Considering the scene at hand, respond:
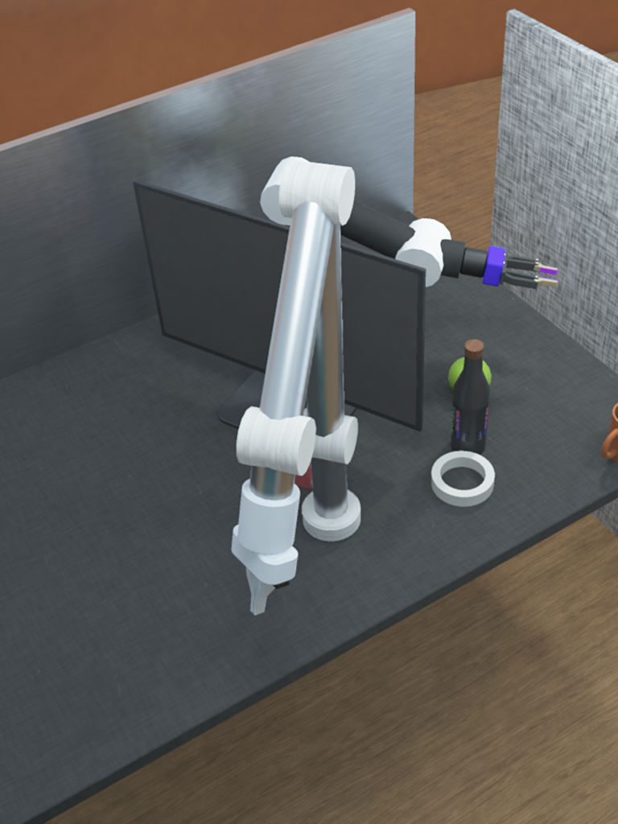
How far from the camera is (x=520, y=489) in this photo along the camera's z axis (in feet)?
6.089

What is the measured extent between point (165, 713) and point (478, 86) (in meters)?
3.447

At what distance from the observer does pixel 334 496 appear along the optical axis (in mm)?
1749

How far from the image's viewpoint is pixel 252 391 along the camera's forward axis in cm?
205.2

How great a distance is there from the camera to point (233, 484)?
1.901m

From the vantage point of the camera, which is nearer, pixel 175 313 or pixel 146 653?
pixel 146 653

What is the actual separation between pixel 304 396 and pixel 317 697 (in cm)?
128.7

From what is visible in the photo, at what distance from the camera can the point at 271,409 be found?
1353 millimetres

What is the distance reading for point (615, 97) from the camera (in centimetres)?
213.1

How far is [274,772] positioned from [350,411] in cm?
85.8

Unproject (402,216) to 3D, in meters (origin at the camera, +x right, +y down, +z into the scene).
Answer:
(0.207, -0.431, 2.448)

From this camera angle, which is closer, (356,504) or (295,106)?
(356,504)

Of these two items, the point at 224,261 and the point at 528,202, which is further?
the point at 528,202

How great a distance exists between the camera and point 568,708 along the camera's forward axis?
2423mm

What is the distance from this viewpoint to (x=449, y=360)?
2098 millimetres

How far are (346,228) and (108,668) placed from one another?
847mm

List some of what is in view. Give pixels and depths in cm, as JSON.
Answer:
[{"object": "mug", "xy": [612, 438], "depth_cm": 183.0}]

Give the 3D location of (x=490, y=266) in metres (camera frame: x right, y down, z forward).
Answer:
(0.313, -0.251, 1.913)
